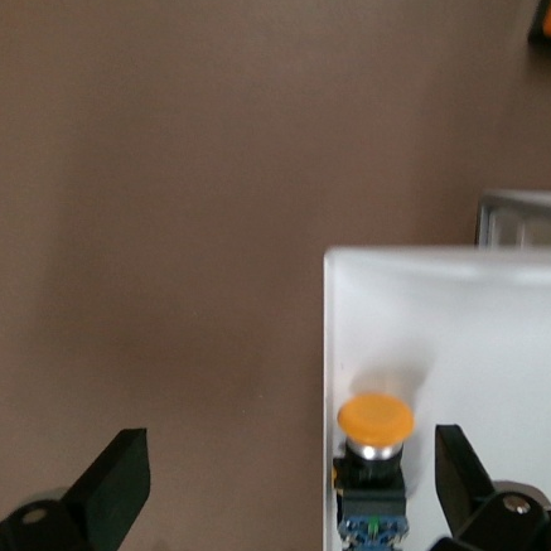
Q1. A hand reaching in from which edge of the photo is more likely to knock the yellow button located at [378, 420], left or right?
A1. Right.

Q2. Which half, bottom or top, does the yellow button located at [378, 420] occupy after the frame is given a three-quarter turn clockwise?
A2. Top.

